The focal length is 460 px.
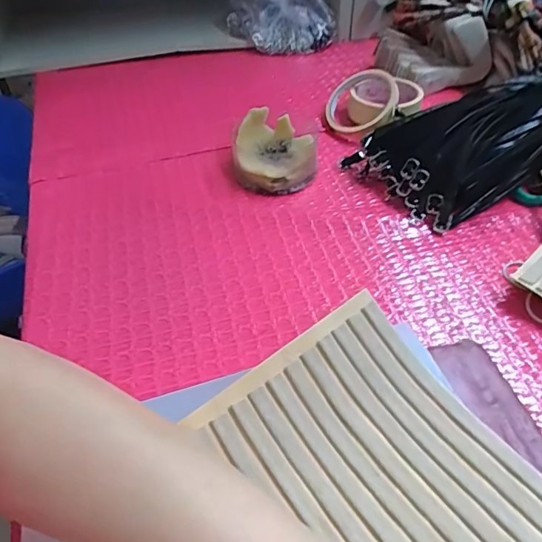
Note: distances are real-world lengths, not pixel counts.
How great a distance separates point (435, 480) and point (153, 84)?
76.1cm

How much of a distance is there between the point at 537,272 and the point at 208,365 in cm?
29.2

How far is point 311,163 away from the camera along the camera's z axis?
1.696ft

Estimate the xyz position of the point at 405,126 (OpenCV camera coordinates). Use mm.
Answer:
(141, -152, 486)

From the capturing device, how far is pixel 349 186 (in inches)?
20.06

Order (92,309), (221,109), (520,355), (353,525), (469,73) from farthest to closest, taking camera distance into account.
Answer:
1. (221,109)
2. (469,73)
3. (92,309)
4. (520,355)
5. (353,525)

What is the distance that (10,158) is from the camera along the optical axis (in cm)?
95.4

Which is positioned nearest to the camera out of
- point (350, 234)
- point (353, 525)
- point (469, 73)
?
point (353, 525)

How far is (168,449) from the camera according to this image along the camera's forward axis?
7.91 inches

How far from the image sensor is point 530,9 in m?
0.564

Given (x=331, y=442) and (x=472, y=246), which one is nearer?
(x=331, y=442)

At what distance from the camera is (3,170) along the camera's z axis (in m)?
0.964

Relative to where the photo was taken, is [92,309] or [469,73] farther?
[469,73]

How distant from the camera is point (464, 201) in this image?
451mm

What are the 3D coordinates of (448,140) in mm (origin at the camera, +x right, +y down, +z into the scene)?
(176, -130, 460)

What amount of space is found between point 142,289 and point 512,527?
319 mm

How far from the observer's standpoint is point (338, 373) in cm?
28.6

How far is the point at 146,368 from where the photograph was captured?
35.8cm

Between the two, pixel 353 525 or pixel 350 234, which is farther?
pixel 350 234

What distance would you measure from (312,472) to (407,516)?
0.054 metres

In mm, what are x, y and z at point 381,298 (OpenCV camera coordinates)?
(95, 23, 400)

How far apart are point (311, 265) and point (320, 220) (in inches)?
2.42

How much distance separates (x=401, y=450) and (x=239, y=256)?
0.231m
